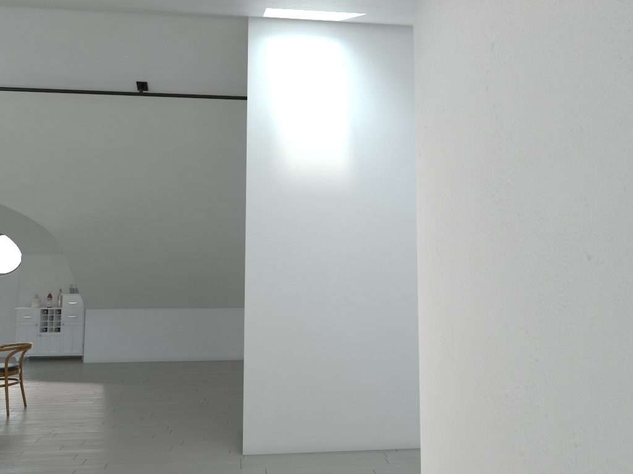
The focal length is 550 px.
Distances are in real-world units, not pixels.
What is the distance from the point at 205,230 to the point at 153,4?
4.59 meters

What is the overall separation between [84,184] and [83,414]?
9.67 ft

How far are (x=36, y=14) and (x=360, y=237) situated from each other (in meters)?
3.94

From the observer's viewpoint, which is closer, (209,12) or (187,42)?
(209,12)

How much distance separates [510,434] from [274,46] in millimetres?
4296

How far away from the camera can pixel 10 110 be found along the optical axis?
6.31 metres

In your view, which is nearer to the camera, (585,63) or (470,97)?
(585,63)

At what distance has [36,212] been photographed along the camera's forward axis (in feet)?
24.8

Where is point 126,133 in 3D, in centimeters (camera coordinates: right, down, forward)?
(-231, -106, 667)

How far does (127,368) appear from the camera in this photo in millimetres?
8794

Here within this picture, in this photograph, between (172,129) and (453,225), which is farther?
(172,129)

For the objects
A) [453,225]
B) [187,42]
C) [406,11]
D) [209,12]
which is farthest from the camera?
[187,42]

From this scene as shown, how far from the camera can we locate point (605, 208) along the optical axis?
960 millimetres

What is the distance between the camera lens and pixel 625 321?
91 centimetres

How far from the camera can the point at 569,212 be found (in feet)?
3.52

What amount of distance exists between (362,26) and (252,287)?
2.60 metres

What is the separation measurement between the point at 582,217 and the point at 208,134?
612 centimetres

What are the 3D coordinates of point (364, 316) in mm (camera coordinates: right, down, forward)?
(422, 849, 4822)

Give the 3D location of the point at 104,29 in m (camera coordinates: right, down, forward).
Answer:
(-2.19, -1.97, 5.66)

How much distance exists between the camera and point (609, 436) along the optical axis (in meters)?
0.94

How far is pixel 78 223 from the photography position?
7783 mm

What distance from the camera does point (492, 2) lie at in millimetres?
1426

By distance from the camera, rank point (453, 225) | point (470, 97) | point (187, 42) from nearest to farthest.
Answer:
point (470, 97), point (453, 225), point (187, 42)
